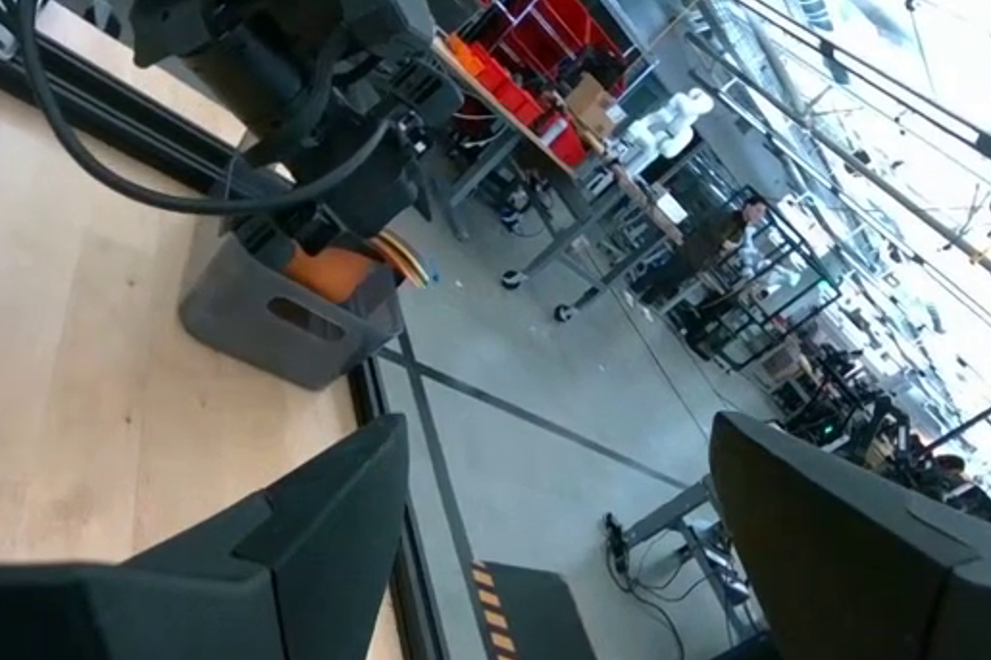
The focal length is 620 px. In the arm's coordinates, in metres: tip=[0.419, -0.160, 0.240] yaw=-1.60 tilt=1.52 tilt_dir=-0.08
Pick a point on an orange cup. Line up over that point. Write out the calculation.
Orange cup: pixel (351, 270)
Spot straight below the gripper: below the picture
Gap right in the picture ≈ -0.023 m
Gap up in the picture ≈ 0.340 m
Picture right, in the arm's axes = (cos(yaw), sin(yaw)) = (cos(-1.60), sin(-1.60)) = (-0.029, -1.000)
Picture up, in the arm's axes = (-sin(yaw), cos(yaw)) = (1.000, -0.029)
Move = gap right × picture right + gap up × picture up = -0.023 × (-0.029, -1.000) + 0.340 × (1.000, -0.029) = (0.341, 0.013) m
New position = tip + move = (0.419, -0.160) + (0.341, 0.013) = (0.760, -0.147) m
Distance to move = √(0.341² + 0.013²) = 0.341 m
Lined up to begin with (within 0.02 m)? 0.341 ≥ 0.02, so no
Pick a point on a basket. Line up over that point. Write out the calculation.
Basket: pixel (283, 318)
Spot straight below the gripper: below the picture
Gap right in the picture ≈ -0.038 m
Gap up in the picture ≈ 0.285 m
Picture right, in the arm's axes = (cos(yaw), sin(yaw)) = (cos(-1.60), sin(-1.60)) = (-0.029, -1.000)
Picture up, in the arm's axes = (-sin(yaw), cos(yaw)) = (1.000, -0.029)
Move = gap right × picture right + gap up × picture up = -0.038 × (-0.029, -1.000) + 0.285 × (1.000, -0.029) = (0.286, 0.030) m
New position = tip + move = (0.419, -0.160) + (0.286, 0.030) = (0.705, -0.130) m
Distance to move = √(0.286² + 0.030²) = 0.288 m
Lined up to begin with (within 0.02 m)? 0.288 ≥ 0.02, so no
